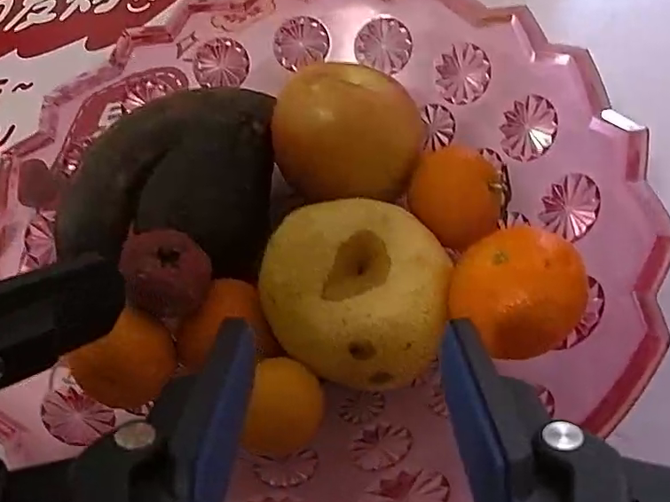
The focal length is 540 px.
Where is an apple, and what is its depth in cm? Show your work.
Position in the image: (356, 275)
Edges: (330, 380), (378, 202)
Apparent span = sqrt((378 - 330)^2 + (380 - 202)^2) = 184 px
Real span: about 6.3 cm
Depth = focal length * real span / apparent span = 540 * 6.3 / 184 = 18.5 cm
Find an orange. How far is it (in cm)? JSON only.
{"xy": [519, 283], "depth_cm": 15.5}
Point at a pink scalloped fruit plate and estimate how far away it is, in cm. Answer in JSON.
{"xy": [376, 498], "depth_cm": 15.1}
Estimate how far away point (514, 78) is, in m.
0.23
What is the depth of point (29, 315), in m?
0.09
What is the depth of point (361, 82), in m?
0.21
